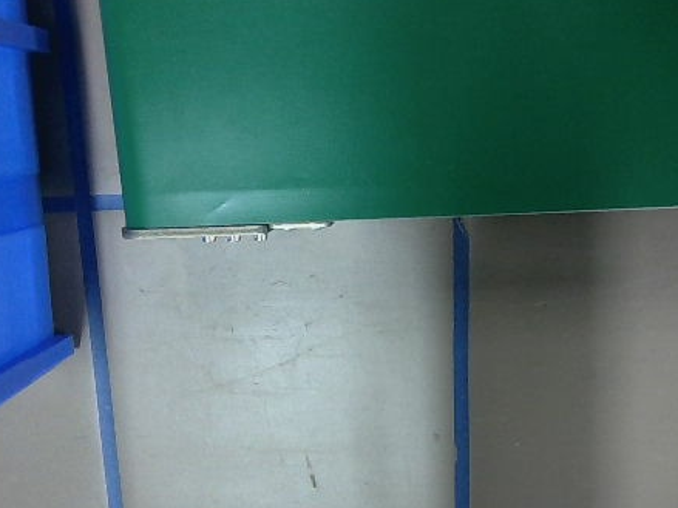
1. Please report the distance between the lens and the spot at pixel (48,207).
0.476m.
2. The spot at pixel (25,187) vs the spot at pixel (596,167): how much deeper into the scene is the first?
0.080m.
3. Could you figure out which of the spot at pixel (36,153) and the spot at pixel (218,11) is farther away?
The spot at pixel (36,153).
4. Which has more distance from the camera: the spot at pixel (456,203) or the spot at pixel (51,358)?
The spot at pixel (51,358).
